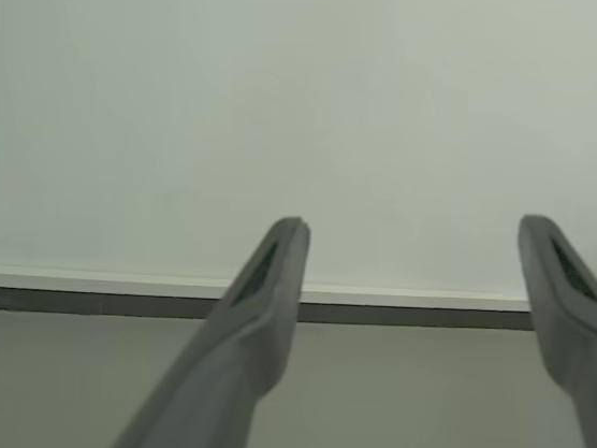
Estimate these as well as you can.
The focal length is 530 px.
Depth estimate for point x=222, y=389, please. In centimeters, please. Answer: approximately 7.7 centimetres
Not the pixel distance, the real one: how far is point x=238, y=225 from point x=222, y=389? In centimeters, please. Answer: approximately 63.6 centimetres
Depth of point x=255, y=55 from the viewer? In centimeters, please. Answer: approximately 58.7 centimetres
Find the distance between point x=437, y=360 and the camera. In centimeters, please. Answer: approximately 76.7 centimetres
